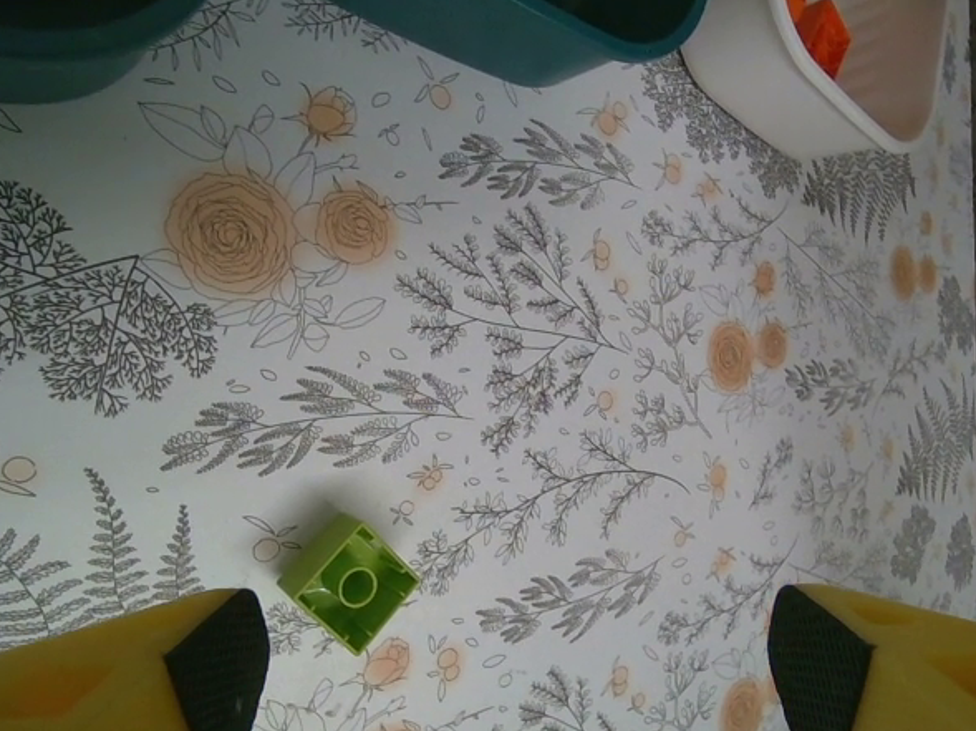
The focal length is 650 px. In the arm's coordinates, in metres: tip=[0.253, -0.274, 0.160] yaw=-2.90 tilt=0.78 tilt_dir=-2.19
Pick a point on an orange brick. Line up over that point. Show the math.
Orange brick: pixel (821, 27)
Where the gripper would land: (249, 496)
Error right in the image ≈ 0.302 m
Error up in the image ≈ 0.238 m
Image right, in the arm's axes = (cos(yaw), sin(yaw)) = (cos(-2.90), sin(-2.90)) = (-0.971, -0.239)
Image up, in the arm's axes = (-sin(yaw), cos(yaw)) = (0.239, -0.971)
Move = error right × image right + error up × image up = 0.302 × (-0.971, -0.239) + 0.238 × (0.239, -0.971) = (-0.236, -0.303) m
Target = tip + move = (0.253, -0.274) + (-0.236, -0.303) = (0.017, -0.577) m
Distance to move = √((-0.236)² + (-0.303)²) = 0.384 m
Lined up before moving (within 0.02 m)? 0.384 ≥ 0.02, so no
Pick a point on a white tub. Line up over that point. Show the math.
White tub: pixel (748, 57)
Where the gripper would land: (249, 496)
Error right in the image ≈ 0.210 m
Error up in the image ≈ 0.187 m
Image right, in the arm's axes = (cos(yaw), sin(yaw)) = (cos(-2.90), sin(-2.90)) = (-0.971, -0.239)
Image up, in the arm's axes = (-sin(yaw), cos(yaw)) = (0.239, -0.971)
Move = error right × image right + error up × image up = 0.210 × (-0.971, -0.239) + 0.187 × (0.239, -0.971) = (-0.159, -0.232) m
Target = tip + move = (0.253, -0.274) + (-0.159, -0.232) = (0.094, -0.506) m
Distance to move = √((-0.159)² + (-0.232)²) = 0.281 m
Lined up before moving (within 0.02 m)? 0.281 ≥ 0.02, so no
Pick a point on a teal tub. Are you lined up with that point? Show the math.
Teal tub: pixel (529, 32)
Where the gripper would land: (249, 496)
Error right in the image ≈ 0.072 m
Error up in the image ≈ 0.150 m
Image right, in the arm's axes = (cos(yaw), sin(yaw)) = (cos(-2.90), sin(-2.90)) = (-0.971, -0.239)
Image up, in the arm's axes = (-sin(yaw), cos(yaw)) = (0.239, -0.971)
Move = error right × image right + error up × image up = 0.072 × (-0.971, -0.239) + 0.150 × (0.239, -0.971) = (-0.034, -0.163) m
Target = tip + move = (0.253, -0.274) + (-0.034, -0.163) = (0.219, -0.437) m
Distance to move = √((-0.034)² + (-0.163)²) = 0.167 m
Lined up (within 0.02 m)? 0.167 ≥ 0.02, so no
